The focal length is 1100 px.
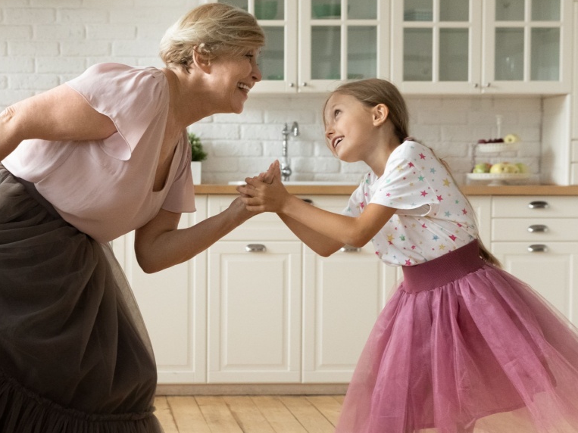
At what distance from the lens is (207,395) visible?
475cm

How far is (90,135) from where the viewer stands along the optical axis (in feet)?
6.98

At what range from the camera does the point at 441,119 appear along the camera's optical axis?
212 inches

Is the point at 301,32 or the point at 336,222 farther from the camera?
the point at 301,32

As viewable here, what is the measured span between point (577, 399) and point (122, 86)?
3.76 ft

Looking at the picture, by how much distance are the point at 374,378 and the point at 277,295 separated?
2307 mm

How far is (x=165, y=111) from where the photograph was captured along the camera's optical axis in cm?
219

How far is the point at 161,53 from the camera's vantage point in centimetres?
236

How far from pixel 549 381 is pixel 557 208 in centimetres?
265

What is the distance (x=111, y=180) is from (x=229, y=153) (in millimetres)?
3115

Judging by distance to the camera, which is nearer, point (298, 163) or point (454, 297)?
point (454, 297)

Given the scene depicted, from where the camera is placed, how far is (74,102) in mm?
2101

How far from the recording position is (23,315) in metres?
2.16

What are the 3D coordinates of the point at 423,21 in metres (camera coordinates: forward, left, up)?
(5.04, -0.61, 0.88)

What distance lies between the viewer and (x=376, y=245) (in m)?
2.52

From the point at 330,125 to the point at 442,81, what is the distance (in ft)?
8.74

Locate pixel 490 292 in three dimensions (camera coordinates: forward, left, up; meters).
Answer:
(2.40, -0.44, -0.17)

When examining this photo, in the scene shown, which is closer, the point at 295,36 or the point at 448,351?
the point at 448,351

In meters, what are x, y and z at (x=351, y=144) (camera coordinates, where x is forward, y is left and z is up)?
(2.48, -0.14, 0.16)

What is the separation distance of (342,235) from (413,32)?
2905 millimetres

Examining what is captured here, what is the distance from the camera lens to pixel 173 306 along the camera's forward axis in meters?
4.68
